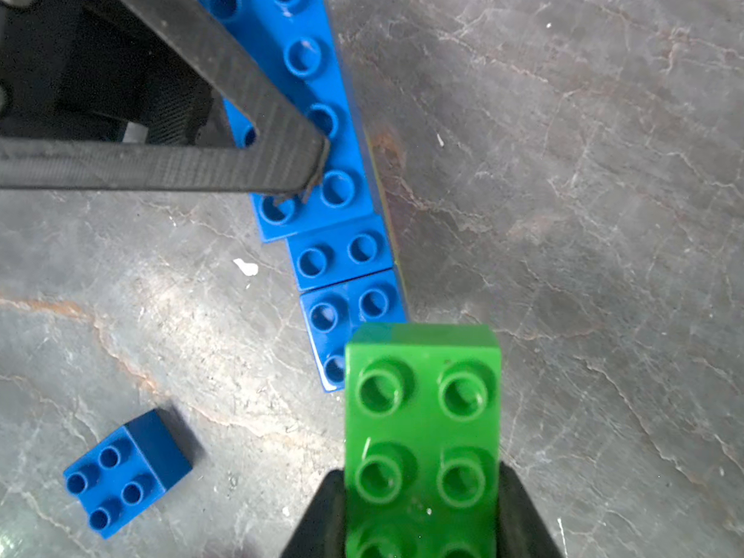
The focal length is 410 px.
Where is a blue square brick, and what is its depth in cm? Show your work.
Location: (134, 465)
Opposite edges: (101, 441), (151, 505)
Size in pixels = sqrt((151 - 101)**2 + (505 - 441)**2) = 81 px
True size ~ 3.1 cm
Distance = focal length * true size / size in pixels = 410 * 3.1 / 81 = 15.7 cm
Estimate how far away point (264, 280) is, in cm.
18.7
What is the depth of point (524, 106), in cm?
18.9
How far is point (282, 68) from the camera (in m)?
0.105
